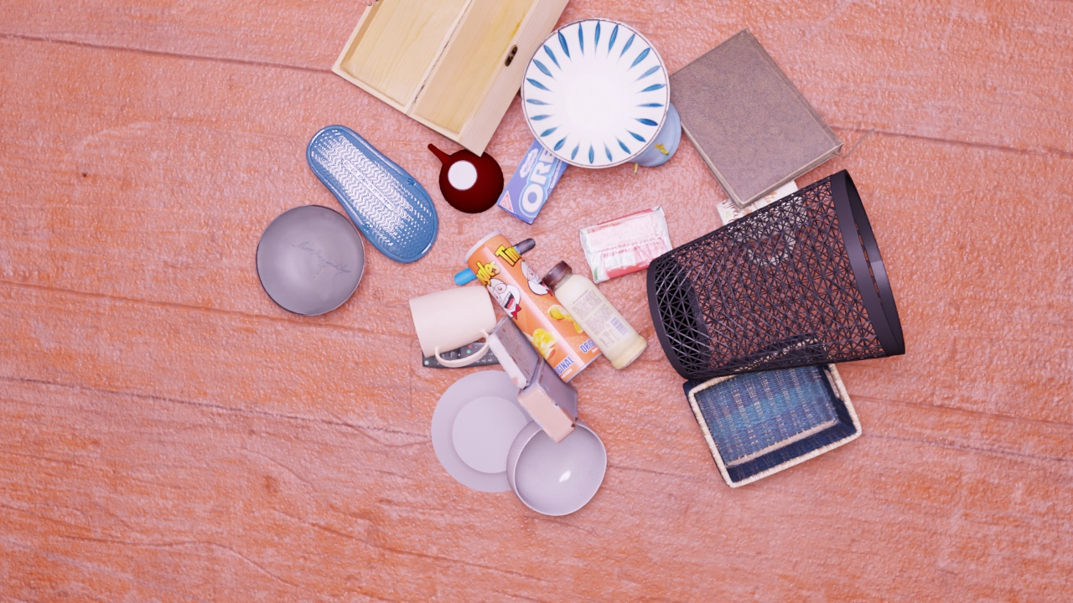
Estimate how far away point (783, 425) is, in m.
0.979
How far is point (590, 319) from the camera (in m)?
1.001
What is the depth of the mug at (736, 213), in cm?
100.8
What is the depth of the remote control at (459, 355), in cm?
106.6
